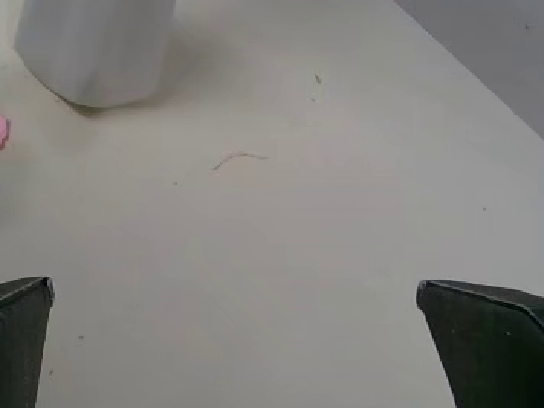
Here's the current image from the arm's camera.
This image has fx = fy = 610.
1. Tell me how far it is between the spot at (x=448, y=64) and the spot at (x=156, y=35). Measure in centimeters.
Roughly 24.9 centimeters.
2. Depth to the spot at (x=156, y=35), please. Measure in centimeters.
Roughly 27.8 centimeters.
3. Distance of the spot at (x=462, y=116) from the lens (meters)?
Roughly 0.431 meters.
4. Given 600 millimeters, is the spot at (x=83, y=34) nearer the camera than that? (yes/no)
Yes.
